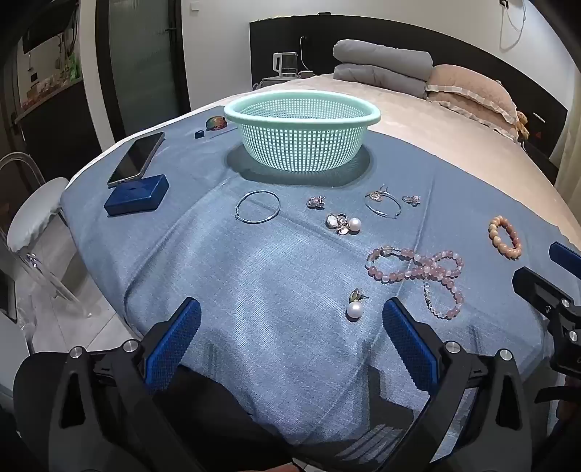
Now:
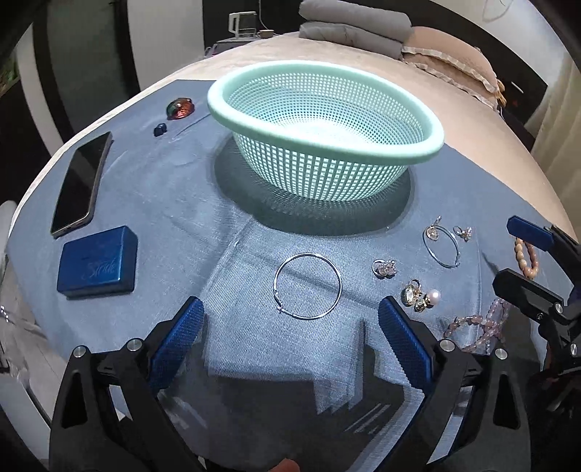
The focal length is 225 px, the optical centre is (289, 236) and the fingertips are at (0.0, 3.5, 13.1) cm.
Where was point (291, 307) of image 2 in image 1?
[243, 216]
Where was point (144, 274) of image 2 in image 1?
[166, 202]
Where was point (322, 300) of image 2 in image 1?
[265, 215]
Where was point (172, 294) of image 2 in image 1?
[178, 211]
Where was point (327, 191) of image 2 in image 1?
[289, 159]
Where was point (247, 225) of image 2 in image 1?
[233, 176]
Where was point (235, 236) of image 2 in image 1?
[224, 181]
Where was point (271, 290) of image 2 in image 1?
[234, 207]
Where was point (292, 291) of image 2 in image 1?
[247, 208]
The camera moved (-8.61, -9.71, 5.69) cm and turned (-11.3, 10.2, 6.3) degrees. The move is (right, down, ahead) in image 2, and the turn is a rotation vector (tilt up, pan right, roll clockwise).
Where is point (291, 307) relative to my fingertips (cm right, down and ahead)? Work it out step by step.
Same point in image 1: (243, 216)
Lens distortion: small
Corrected for the turn = (243, 216) rotated by (11.3, -10.2, -6.3) degrees = (192, 175)
Disparity in y = 175 - 307 = -132 px
Pixels from centre = 175 - 236 = -61 px
Depth = (focal length · move down - pixels from centre · move ahead) / disparity = (225 · (-9.71) - (-61) · 5.69) / (-132) = (-2184.75 - (-347.09)) / (-132) = -1837.66 / (-132) = 13.9 cm
Right of the camera = (x - centre x) · depth / focal length = (291 - 289) · 13.9 / 225 = 0.1 cm
Down from the camera = (y - centre y) · depth / focal length = (307 - 236) · 13.9 / 225 = 4.4 cm
From the fingertips = (right, down, depth) - fingertips = (0.1, 4.4, 13.9) - (0.0, 3.5, 13.1) = (0.1, 0.9, 0.8) cm
If I closed now, would that point be between the fingertips? maybe
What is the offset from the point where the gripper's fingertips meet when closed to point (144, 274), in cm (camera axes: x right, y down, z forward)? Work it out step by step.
Same point in image 1: (166, 202)
Lens distortion: too large to triangulate
Estimated depth ≈ 14.4 cm
Right of the camera ≈ -11.1 cm
Down from the camera ≈ 2.9 cm
From the fingertips = (right, down, depth) - fingertips = (-11.1, 2.9, 14.4) - (0.0, 3.5, 13.1) = (-11.1, -0.6, 1.3) cm
If I closed now, would that point be between the fingertips? no
